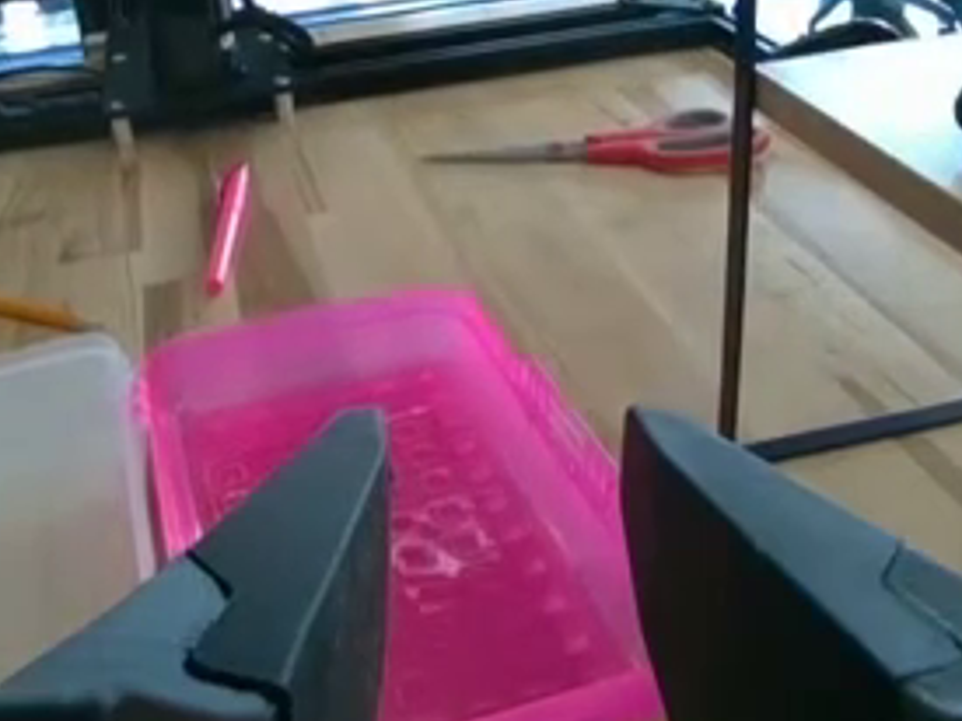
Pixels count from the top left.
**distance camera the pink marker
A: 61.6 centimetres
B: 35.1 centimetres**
A

